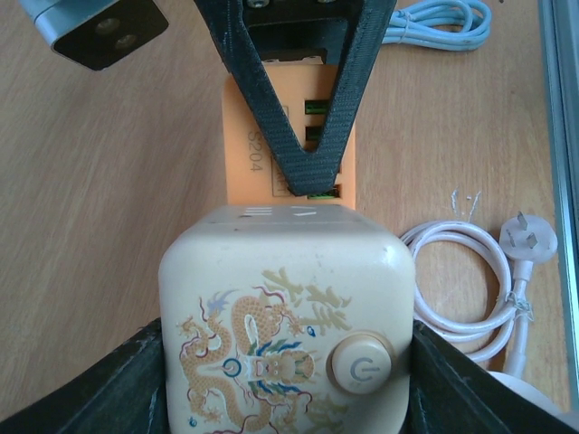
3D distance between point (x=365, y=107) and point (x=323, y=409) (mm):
296
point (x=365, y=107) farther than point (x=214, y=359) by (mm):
254
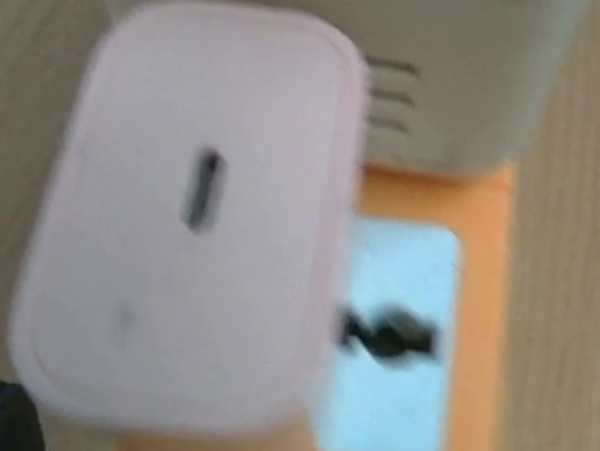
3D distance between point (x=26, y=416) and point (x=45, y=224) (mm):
25
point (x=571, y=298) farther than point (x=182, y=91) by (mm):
234
